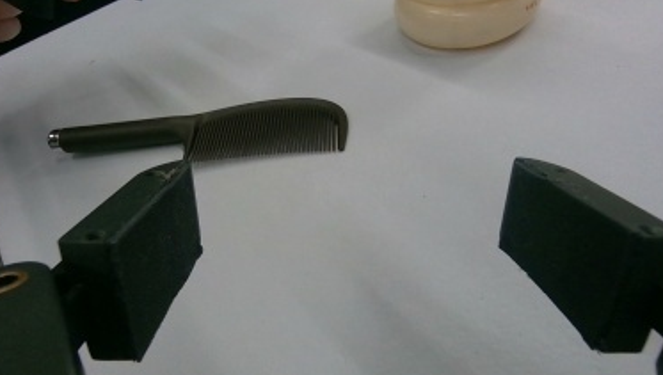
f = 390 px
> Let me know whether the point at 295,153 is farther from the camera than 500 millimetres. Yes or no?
no
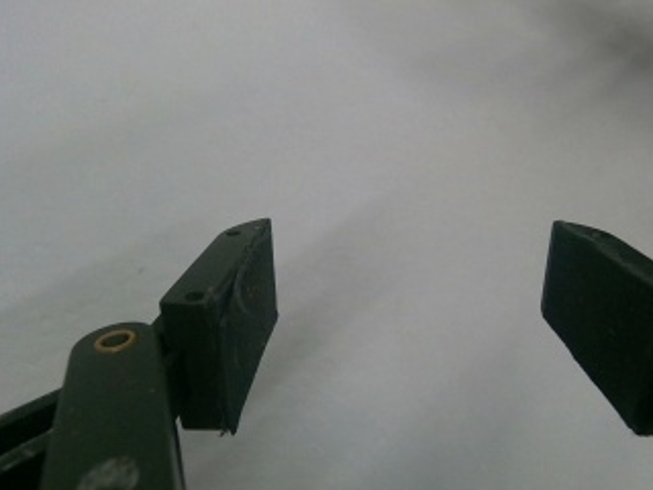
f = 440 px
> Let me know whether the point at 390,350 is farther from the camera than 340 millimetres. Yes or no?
no
